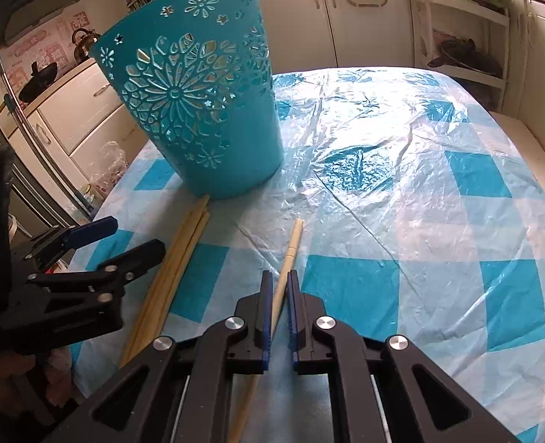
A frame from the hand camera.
> What's the depth to the spot at 282,176 in meters?
0.191 meters
> What is the distance between the camera and the spot at 261,220 in meters?
0.167 meters
> Is the spot at 444,225 less than 0.07 meters away from where the picture was taken? (yes/no)
no
> How much distance separates the camera from the spot at 371,327 in meters?
0.103 meters
